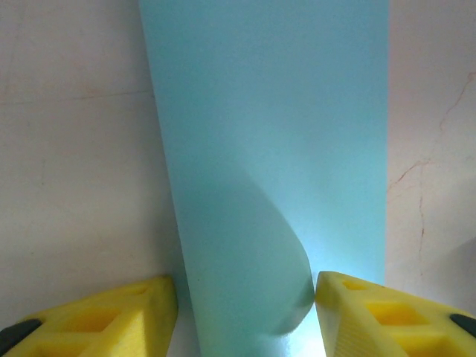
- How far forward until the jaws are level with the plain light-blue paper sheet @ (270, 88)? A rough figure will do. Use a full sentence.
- Only counting the approach direction, the plain light-blue paper sheet @ (270, 88) is forward of the fingertip plane by 0.03m.
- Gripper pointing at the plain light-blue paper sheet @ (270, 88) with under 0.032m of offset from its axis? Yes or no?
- no
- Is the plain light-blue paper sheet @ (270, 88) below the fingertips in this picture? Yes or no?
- No.
